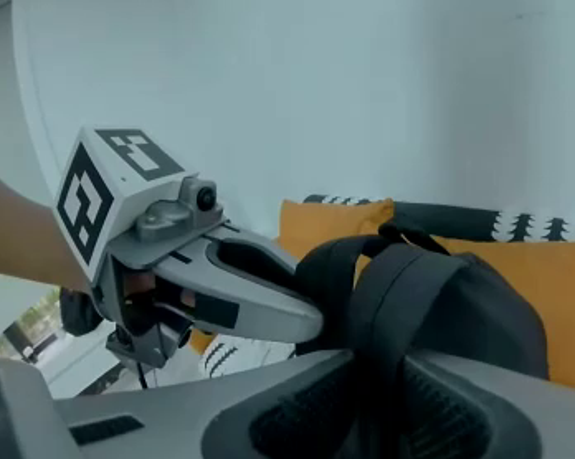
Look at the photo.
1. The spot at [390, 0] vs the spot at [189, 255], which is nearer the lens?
spot at [189, 255]
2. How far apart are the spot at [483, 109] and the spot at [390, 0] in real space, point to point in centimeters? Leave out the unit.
33.1
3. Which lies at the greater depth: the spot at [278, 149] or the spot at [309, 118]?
spot at [278, 149]
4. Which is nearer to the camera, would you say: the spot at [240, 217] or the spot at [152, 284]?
spot at [152, 284]
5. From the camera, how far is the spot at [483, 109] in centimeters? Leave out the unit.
36.2
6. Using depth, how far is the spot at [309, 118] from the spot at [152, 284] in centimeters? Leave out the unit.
78.8
